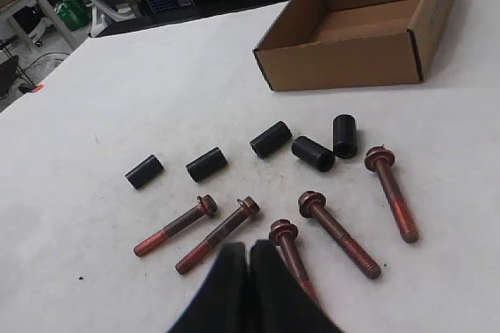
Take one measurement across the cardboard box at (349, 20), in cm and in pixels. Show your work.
Real size ≈ 16.8 cm
Edges: (272, 25), (447, 15)
Apparent size = √((447 − 272)² + (25 − 15)²) = 175 px
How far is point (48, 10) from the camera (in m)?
2.59
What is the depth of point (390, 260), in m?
0.25
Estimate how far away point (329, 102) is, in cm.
38.5
